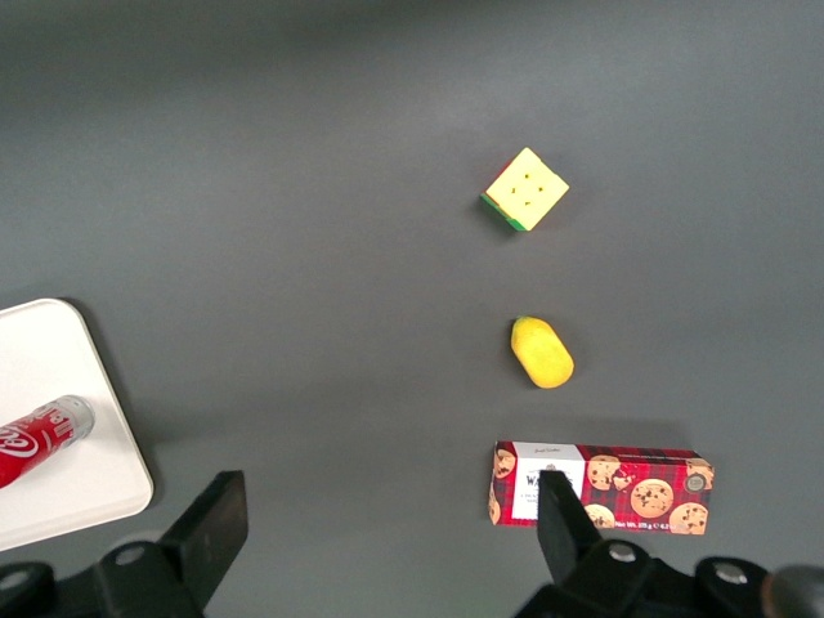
1. Estimate the offset from the camera to the small slim coke bottle in inches, expressed along x right, y down, z forward.
(-14.9, 4.7, 20.3)
2. I need the 3D location of the lemon in the camera's coordinate frame (x right, y down, z forward). What is it in inches?
(5.2, 2.2, 19.9)
